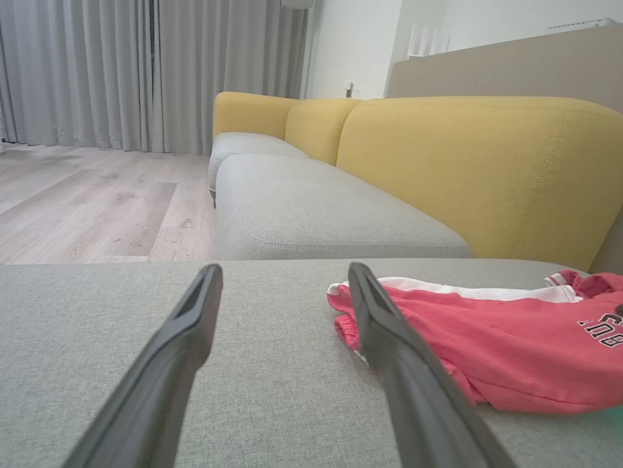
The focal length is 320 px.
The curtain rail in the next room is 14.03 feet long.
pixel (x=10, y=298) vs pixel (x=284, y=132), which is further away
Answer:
pixel (x=284, y=132)
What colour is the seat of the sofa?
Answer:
The sofa seat is light grey.
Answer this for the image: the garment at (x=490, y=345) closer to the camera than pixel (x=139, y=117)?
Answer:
yep
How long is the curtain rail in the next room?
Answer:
The curtain rail in the next room is 14.03 feet long.
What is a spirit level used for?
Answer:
A spirit level is used to check whether a surface is perfectly horizontal or vertical.
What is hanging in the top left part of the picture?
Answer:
Long curtains are hanging there.
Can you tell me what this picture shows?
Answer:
It shows a room seen past two dark gripper fingers, with a yellow-backed sofa, a crumpled red and white piece of clothing on its seat, a wood-look floor and curtains in the background.
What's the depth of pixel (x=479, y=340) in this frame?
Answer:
24.7 centimeters
